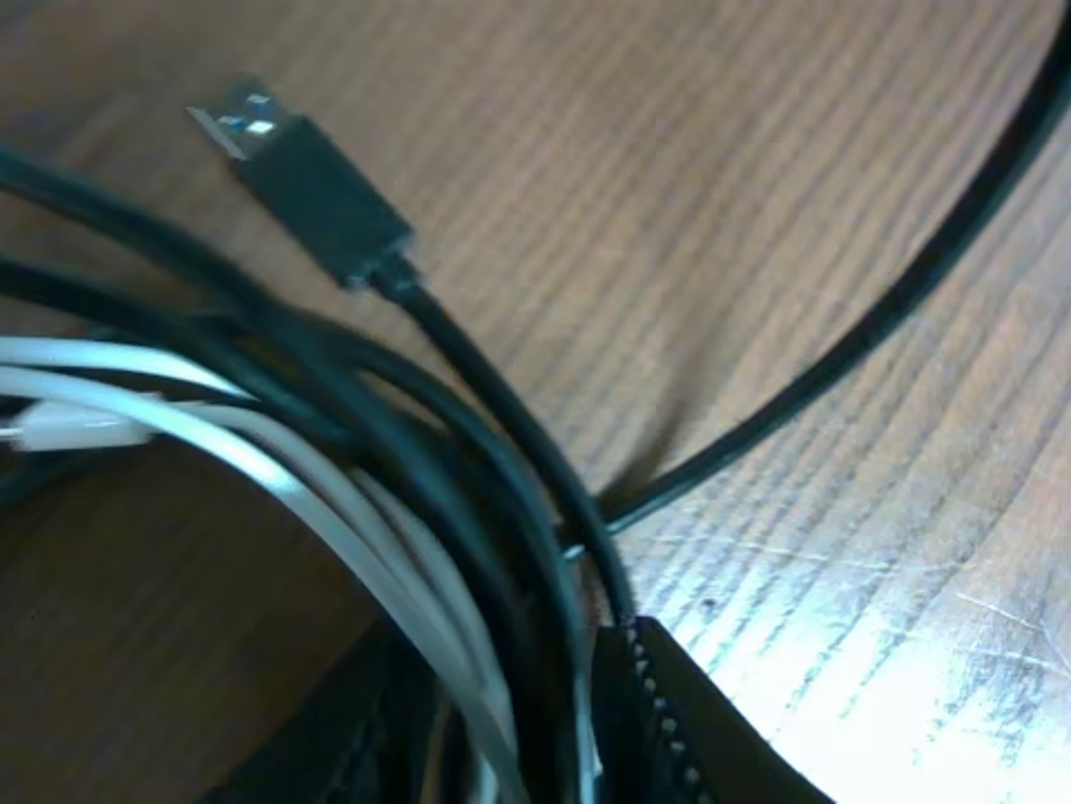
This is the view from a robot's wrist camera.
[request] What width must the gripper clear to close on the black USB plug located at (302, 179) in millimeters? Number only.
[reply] 16
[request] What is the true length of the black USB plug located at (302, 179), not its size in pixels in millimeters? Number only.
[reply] 40
